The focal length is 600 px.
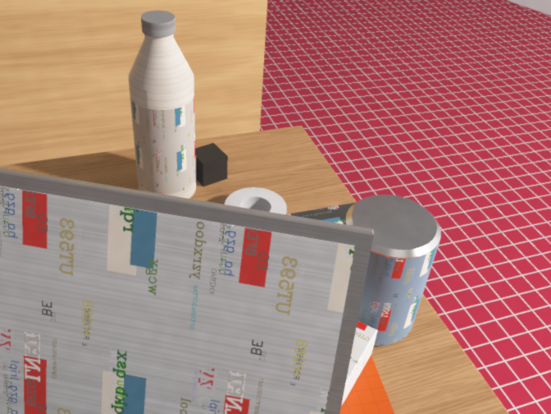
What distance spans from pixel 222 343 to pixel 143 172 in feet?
0.969

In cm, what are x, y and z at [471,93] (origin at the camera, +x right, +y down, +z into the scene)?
(76.1, -44.0, 233.9)

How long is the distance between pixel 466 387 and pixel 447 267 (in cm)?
112.2

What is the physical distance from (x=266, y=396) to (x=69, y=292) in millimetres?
137

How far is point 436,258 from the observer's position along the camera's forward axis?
5.222 feet

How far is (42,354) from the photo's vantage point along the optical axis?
38.8 centimetres

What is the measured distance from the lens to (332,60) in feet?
8.143

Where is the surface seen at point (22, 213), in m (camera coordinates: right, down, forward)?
(-0.150, 0.004, 0.359)

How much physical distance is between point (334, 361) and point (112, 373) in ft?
0.463

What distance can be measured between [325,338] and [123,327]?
12.5 centimetres

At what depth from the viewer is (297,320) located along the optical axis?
35.5 centimetres

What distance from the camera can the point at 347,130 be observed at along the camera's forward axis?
206.3 cm

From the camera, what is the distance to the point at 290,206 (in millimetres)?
649

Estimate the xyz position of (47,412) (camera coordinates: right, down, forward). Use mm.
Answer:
(-151, 136, 402)

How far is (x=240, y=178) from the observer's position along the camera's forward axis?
0.682 m

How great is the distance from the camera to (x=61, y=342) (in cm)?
38.3

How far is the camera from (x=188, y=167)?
2.047 ft

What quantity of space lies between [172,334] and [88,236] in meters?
0.078
